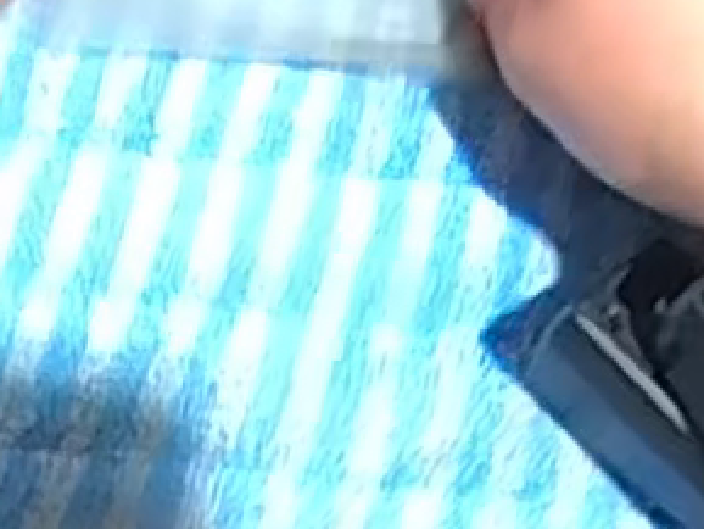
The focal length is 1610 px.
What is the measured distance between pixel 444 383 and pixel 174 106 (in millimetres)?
76

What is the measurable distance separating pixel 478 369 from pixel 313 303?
0.110ft

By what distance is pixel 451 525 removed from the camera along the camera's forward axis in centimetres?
29.5

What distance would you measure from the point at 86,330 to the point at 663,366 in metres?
0.103

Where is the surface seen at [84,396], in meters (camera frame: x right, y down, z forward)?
(-0.049, 0.024, 0.293)

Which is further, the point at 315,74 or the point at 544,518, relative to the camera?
the point at 315,74

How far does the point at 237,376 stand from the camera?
299 mm

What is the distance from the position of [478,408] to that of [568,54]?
0.223ft

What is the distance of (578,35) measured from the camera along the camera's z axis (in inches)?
11.06

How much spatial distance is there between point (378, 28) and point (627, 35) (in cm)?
7.5

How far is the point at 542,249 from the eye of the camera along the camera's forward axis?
32.2 centimetres

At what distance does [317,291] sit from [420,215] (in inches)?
1.07

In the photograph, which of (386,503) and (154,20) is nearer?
(386,503)

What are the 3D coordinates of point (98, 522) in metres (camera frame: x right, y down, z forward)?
(-0.045, 0.046, 0.282)

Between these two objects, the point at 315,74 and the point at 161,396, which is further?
the point at 315,74

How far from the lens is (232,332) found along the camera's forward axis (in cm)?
30.2

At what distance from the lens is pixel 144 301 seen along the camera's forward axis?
303mm

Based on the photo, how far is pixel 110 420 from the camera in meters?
0.292

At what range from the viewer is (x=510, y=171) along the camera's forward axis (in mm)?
329

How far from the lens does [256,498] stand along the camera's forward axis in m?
0.290

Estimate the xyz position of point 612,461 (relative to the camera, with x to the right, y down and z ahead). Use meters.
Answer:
(0.046, 0.036, 0.298)
